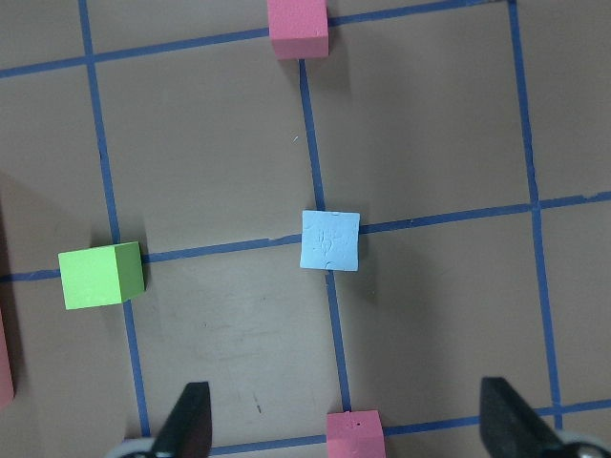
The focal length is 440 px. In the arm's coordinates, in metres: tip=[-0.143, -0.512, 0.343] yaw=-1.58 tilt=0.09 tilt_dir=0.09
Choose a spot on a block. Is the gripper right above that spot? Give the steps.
Block: pixel (102, 276)
Going straight down, the gripper lands at: (324, 273)
Offset right in the image ≈ -0.228 m
Offset up in the image ≈ 0.007 m
Image right, in the arm's axes = (cos(yaw), sin(yaw)) = (cos(-1.58), sin(-1.58)) = (-0.009, -1.000)
Image up, in the arm's axes = (-sin(yaw), cos(yaw)) = (1.000, -0.009)
Move = offset right × image right + offset up × image up = -0.228 × (-0.009, -1.000) + 0.007 × (1.000, -0.009) = (0.009, 0.228) m
Target = tip + move = (-0.143, -0.512) + (0.009, 0.228) = (-0.134, -0.284) m
Length of the move = √(0.009² + 0.228²) = 0.228 m
Lined up (within 0.02 m)? 0.228 ≥ 0.02, so no
